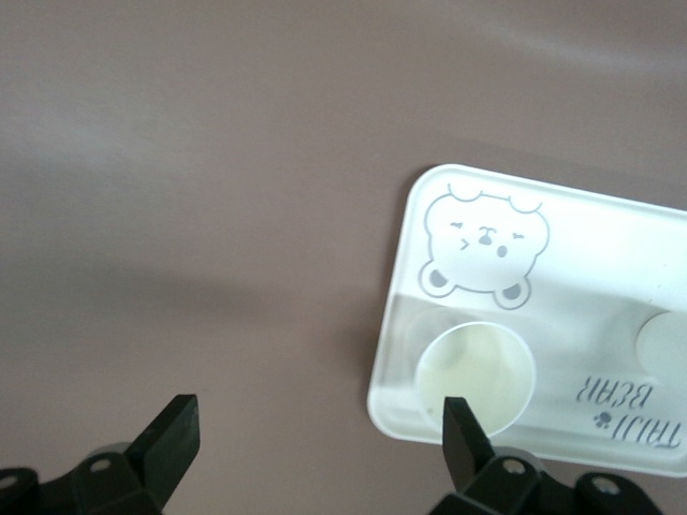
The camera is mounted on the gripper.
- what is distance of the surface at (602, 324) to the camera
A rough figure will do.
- 347mm.
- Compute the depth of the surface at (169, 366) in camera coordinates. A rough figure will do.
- 328mm.
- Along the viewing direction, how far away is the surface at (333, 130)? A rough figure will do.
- 315mm.
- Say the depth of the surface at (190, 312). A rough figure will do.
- 324mm.
